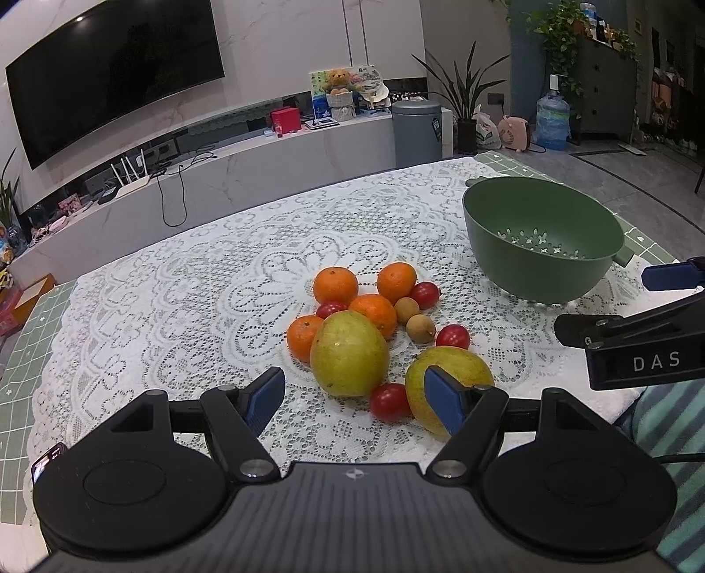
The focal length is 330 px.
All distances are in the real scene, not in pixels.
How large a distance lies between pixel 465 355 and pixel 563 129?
251.4 centimetres

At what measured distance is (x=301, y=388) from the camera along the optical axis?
28.3 centimetres

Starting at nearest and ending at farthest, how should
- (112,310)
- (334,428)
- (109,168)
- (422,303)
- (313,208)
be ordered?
(334,428), (422,303), (112,310), (313,208), (109,168)

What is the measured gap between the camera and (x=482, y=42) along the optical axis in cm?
162.2

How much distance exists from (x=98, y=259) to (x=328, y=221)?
1.60 meters

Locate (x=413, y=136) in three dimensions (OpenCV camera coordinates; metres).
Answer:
(0.292, -0.773, 1.458)

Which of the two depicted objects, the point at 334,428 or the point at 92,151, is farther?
the point at 92,151

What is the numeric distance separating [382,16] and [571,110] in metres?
1.60

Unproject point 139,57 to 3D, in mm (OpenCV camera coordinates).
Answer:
(-1046, -1151, 1017)

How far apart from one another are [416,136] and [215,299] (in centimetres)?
140.0

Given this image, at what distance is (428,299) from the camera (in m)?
0.33

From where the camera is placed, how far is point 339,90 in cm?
154.0

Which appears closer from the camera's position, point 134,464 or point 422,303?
point 134,464

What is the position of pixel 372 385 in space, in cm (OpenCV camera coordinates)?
(1.4, 6.8, 24.3)

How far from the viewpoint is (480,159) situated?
2.184 feet

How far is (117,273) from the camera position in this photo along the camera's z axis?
0.50 meters

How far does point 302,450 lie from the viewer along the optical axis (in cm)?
23.7

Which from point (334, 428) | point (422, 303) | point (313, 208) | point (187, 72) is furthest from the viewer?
point (187, 72)

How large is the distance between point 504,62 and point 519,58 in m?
0.18

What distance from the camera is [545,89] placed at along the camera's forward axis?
1.93 m

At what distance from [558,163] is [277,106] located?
1777 millimetres

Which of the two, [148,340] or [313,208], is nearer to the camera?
[148,340]

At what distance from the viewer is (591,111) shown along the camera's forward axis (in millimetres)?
1902
